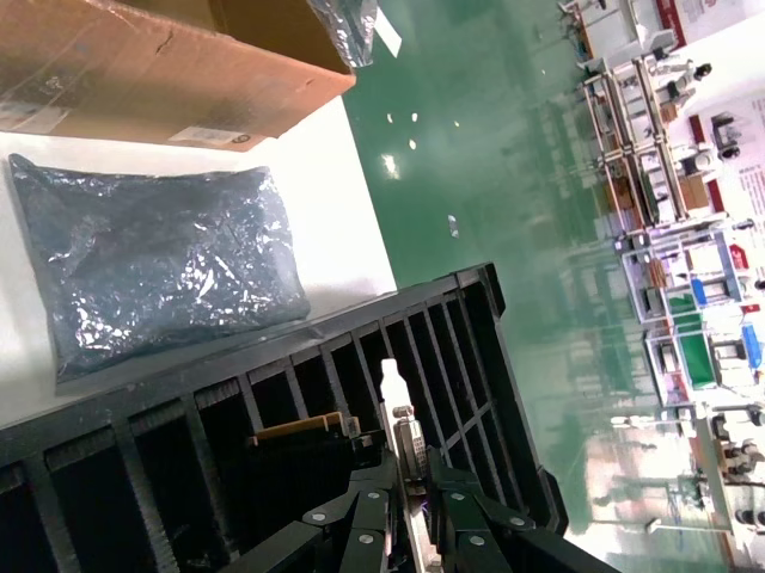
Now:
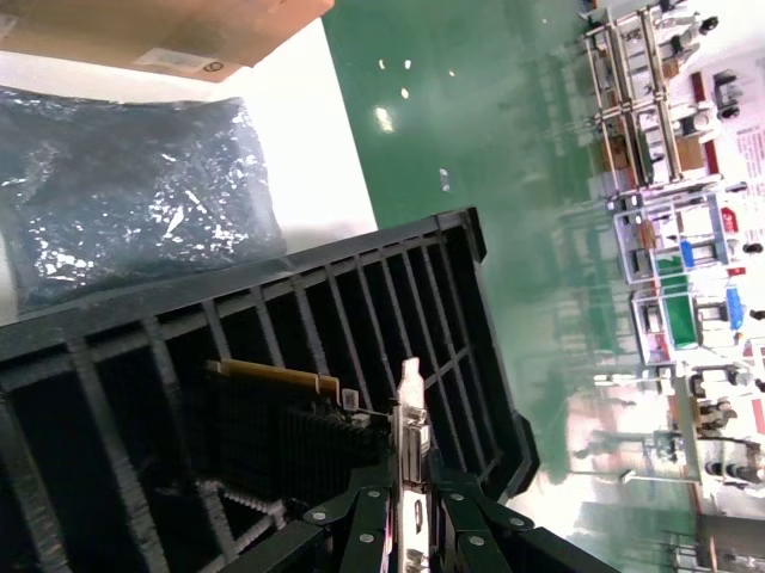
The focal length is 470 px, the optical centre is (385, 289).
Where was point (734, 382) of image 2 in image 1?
[758, 423]
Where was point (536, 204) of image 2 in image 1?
[543, 246]
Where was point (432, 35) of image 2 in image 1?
[436, 88]
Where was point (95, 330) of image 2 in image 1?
[139, 409]
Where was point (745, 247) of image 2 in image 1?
[757, 284]
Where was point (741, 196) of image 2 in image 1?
[749, 233]
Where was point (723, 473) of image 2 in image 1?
[755, 521]
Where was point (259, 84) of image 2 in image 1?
[284, 152]
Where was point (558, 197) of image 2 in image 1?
[565, 238]
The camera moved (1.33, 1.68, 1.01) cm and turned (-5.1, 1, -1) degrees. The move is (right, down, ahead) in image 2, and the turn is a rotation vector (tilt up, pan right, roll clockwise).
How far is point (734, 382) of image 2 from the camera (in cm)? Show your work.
Match in image 1: (758, 423)
Lens distortion: small
Without the rotation = (758, 423) rotated by (5.1, -1, 1) degrees = (735, 383)
Parallax in x = 735 - 734 = 1 px, too small to triangulate
Estimated depth ≈ 580.3 cm
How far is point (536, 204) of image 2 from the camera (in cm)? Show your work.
Match in image 1: (543, 246)
Lens distortion: small
Without the rotation = (543, 246) rotated by (5.1, -1, 1) degrees = (537, 206)
Parallax in y = 206 - 204 = 2 px, too small to triangulate
Estimated depth ≈ 358.5 cm
